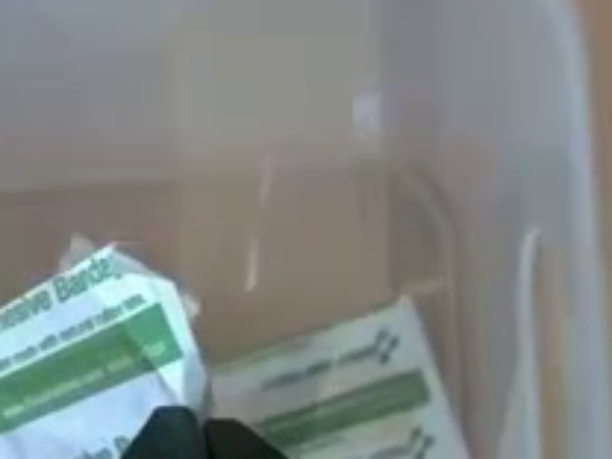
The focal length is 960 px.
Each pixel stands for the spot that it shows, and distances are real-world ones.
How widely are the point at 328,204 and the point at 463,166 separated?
1.11 inches

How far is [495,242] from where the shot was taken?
0.201m

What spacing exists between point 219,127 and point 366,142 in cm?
3.2

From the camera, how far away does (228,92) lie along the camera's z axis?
21.3 cm

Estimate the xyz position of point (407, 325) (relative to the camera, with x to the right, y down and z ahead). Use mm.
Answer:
(19, 19, 194)

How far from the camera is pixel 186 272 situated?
202 millimetres

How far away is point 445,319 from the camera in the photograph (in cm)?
19.7

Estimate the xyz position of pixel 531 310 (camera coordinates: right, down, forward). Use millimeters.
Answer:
(42, 16, 196)

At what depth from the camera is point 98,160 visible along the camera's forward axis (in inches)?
8.31

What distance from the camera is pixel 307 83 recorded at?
0.211 m

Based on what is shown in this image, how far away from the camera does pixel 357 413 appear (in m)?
0.190

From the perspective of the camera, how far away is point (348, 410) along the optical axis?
0.190m

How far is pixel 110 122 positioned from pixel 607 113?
0.338 ft

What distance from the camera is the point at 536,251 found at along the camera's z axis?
19.9 centimetres

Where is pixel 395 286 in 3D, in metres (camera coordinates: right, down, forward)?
(0.017, 0.012, 0.198)
